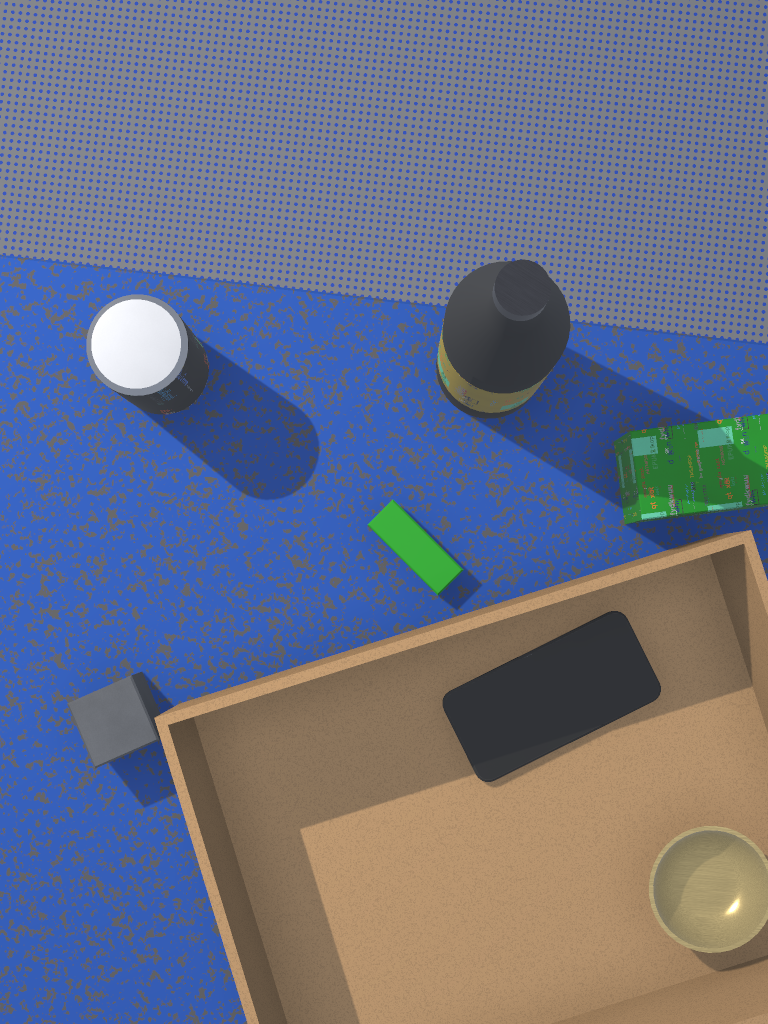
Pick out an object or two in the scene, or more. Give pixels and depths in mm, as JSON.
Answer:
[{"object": "can", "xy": [147, 354], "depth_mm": 1010}, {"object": "block", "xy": [116, 719], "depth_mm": 1073}]

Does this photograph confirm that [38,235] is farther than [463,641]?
Yes

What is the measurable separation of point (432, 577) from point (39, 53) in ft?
4.225

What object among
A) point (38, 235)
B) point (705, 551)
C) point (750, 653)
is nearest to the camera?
point (705, 551)

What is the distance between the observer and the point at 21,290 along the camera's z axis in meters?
1.135

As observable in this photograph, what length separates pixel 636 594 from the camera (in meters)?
1.119

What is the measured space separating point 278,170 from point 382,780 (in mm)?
1173

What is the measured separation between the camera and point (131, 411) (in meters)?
1.131

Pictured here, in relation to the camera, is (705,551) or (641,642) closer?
(705,551)

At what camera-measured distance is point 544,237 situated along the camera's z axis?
2.079 m

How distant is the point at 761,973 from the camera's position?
1.071 m

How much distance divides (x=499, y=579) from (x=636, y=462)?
5.55 inches

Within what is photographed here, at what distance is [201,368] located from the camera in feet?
3.568

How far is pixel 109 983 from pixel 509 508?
0.441 meters

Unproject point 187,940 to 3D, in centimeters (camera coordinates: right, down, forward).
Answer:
(-13.9, 30.4, 111.3)

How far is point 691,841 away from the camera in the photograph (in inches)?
43.31

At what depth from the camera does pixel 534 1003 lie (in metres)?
1.107

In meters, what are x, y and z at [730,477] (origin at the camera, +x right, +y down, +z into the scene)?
(0.231, -0.023, 1.046)
